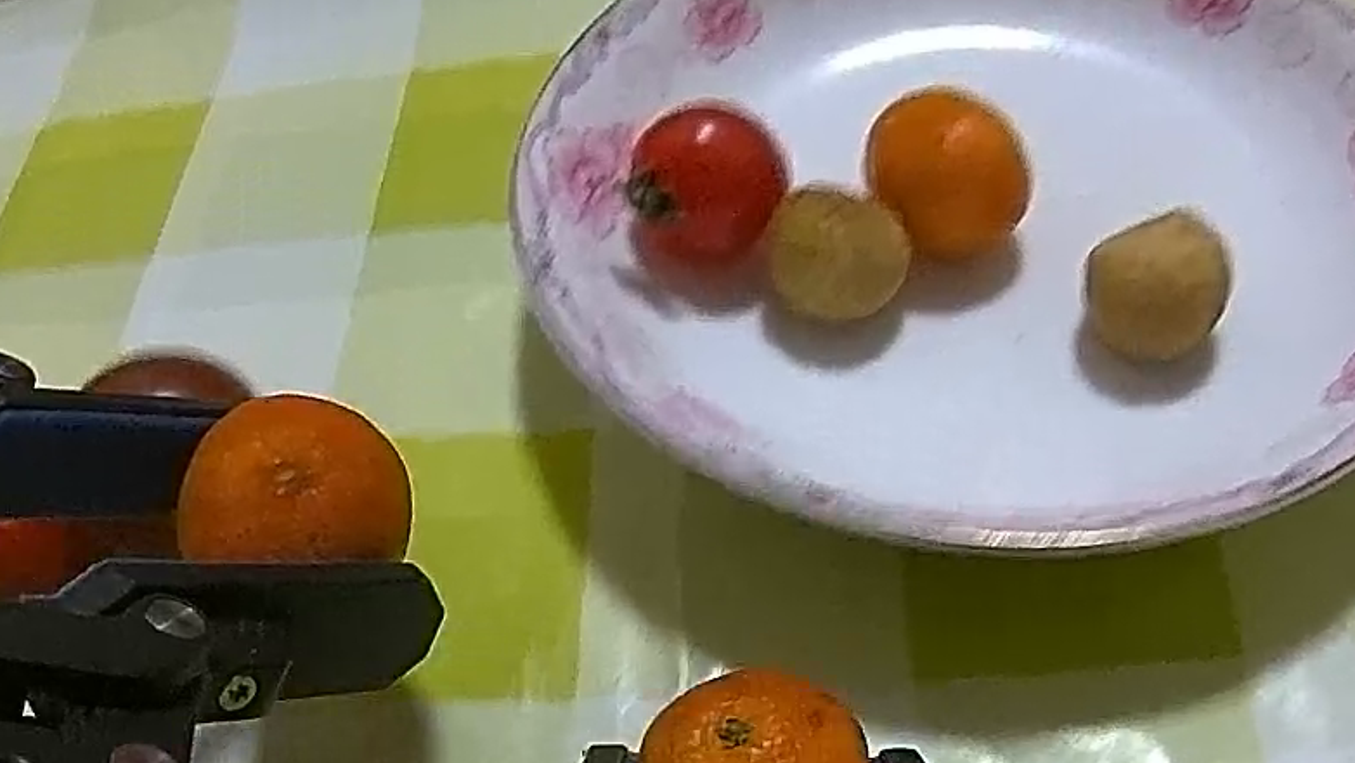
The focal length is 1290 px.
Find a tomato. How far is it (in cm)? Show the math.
Location: (707, 184)
Endpoints: (672, 111), (750, 250)
Size in the image = √((750 - 672)² + (250 - 111)²) = 159 px
Real size ≈ 3.0 cm
Distance from the camera = focal length × real size / size in the image = 1290 × 3.0 / 159 = 24.3 cm
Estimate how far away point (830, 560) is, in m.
0.218
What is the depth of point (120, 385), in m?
0.203
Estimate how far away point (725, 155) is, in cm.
23.0
